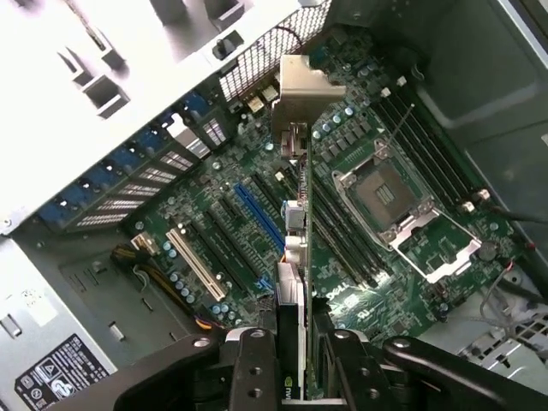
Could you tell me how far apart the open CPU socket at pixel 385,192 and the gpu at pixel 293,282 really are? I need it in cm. roughly 23.8 centimetres
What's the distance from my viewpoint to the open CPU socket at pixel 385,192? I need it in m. Estimated at 0.353 metres.
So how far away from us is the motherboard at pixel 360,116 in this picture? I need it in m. 0.352 metres, roughly.
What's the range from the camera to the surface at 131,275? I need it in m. The surface at 131,275 sits about 0.305 metres away.
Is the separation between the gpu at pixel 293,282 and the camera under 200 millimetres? yes
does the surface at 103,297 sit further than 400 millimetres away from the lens no
